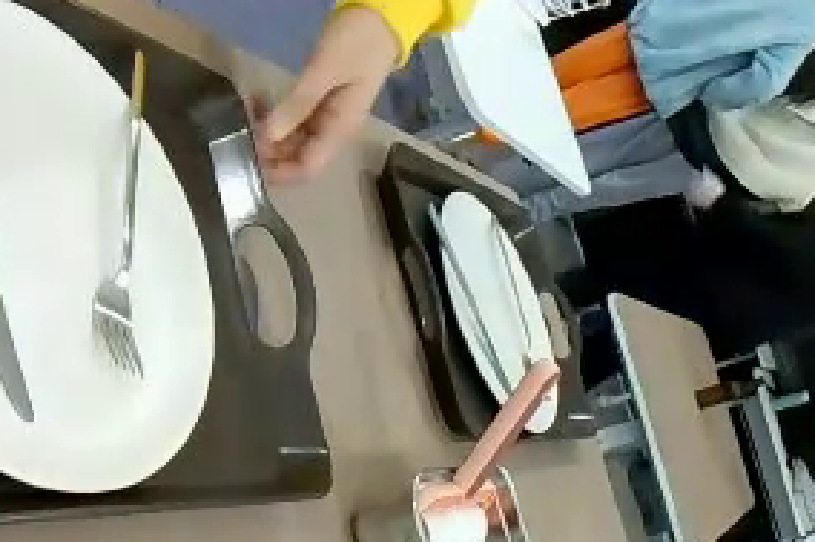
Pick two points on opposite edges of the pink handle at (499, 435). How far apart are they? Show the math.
True size ≈ 10.8 cm
Edge pixels: (460, 492), (551, 363)
Size in pixels = √((551 - 460)² + (492 - 363)²) = 158 px
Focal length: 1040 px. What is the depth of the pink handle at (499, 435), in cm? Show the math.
Distance = focal length × true size / size in pixels = 1040 × 10.8 / 158 = 71.1 cm
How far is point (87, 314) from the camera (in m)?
0.49
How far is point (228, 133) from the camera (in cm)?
66.6
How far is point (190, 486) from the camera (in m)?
0.54
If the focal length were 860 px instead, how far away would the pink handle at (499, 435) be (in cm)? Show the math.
Distance = focal length × true size / size in pixels = 860 × 10.8 / 158 = 58.8 cm
